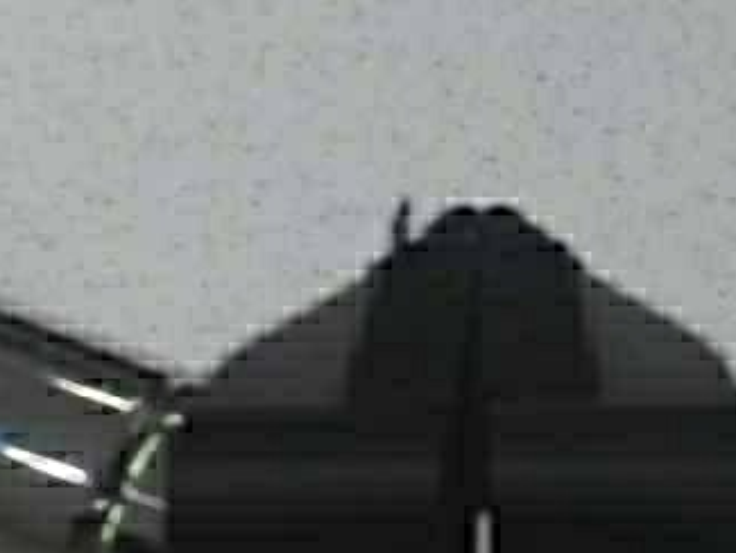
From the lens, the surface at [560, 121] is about 41.0 cm away.
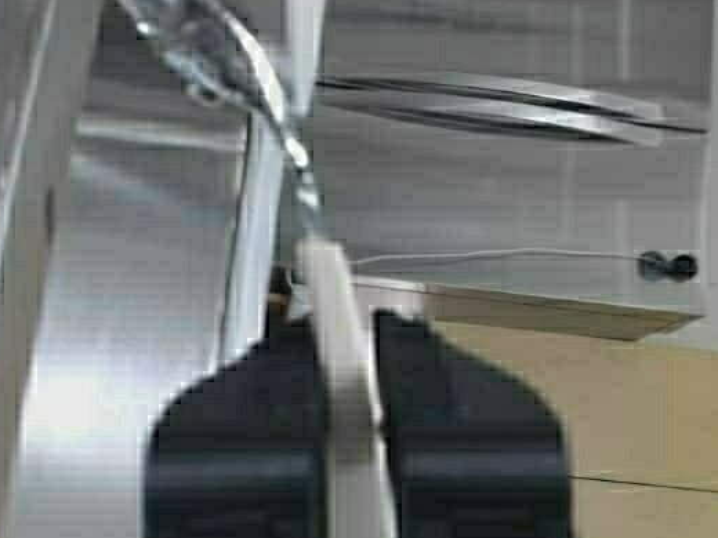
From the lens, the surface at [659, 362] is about 203.0 cm away.
